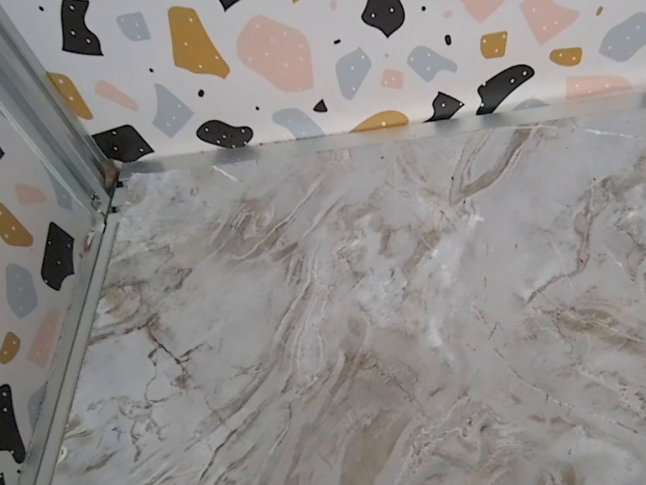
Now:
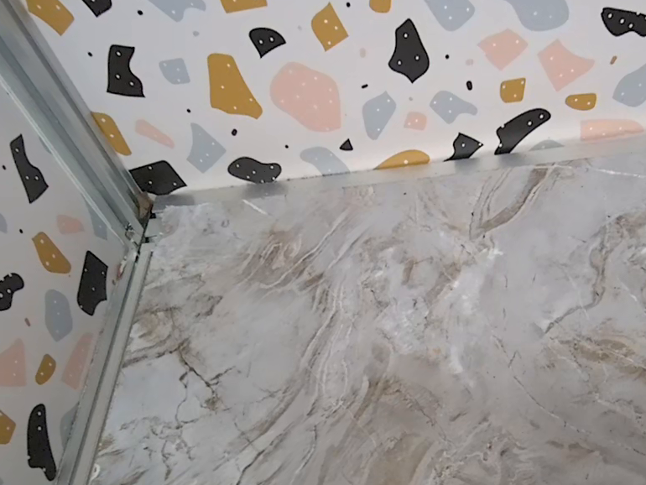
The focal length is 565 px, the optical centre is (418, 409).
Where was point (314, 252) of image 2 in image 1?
[287, 221]
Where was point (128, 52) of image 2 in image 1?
[82, 6]
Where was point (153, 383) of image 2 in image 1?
[121, 360]
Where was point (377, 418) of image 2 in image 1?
[353, 394]
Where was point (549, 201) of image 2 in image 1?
[532, 164]
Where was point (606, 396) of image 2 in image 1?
[589, 368]
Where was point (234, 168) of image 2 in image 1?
[203, 132]
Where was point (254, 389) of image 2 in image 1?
[226, 366]
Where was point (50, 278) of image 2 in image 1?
[11, 251]
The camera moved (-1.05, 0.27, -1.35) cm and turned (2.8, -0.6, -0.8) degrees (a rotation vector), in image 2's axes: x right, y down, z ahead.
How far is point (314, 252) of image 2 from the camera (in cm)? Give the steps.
Match in image 1: (287, 221)
Lens distortion: small, but non-square pixels can throw off triangulation
Estimated depth ~ 47.1 cm
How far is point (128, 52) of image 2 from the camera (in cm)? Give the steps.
Match in image 1: (82, 6)
Lens distortion: small, but non-square pixels can throw off triangulation
Estimated depth ~ 44.7 cm
